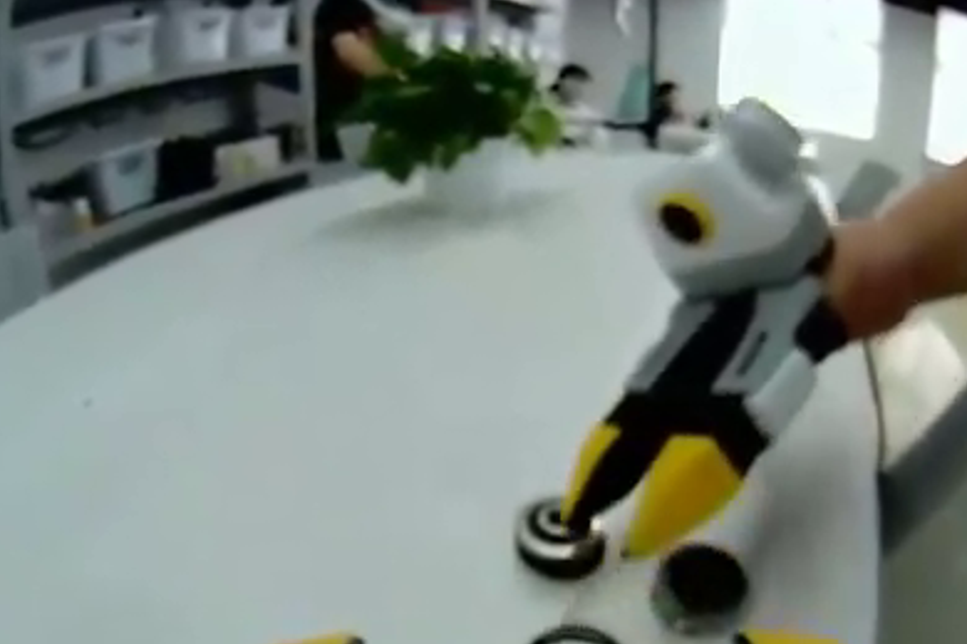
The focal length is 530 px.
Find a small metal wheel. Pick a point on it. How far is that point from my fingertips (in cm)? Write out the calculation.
Where the fingertips would meet: at (552, 641), depth ≈ 11.6 cm
Small metal wheel: at (561, 556), depth ≈ 22.4 cm
Forward = object depth − fingertip depth = 22.4 − 11.6 = 10.8 cm
Right of the fingertips ≈ 0.7 cm
Down from the fingertips ≈ 1.2 cm
Total distance = √(forward² + right² + down²) = √(10.8² + 0.7² + 1.2²) = 10.9 cm
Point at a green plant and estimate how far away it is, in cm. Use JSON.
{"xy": [447, 102], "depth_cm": 68.3}
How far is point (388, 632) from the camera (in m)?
0.205
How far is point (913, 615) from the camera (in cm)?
21.6
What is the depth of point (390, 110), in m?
0.688
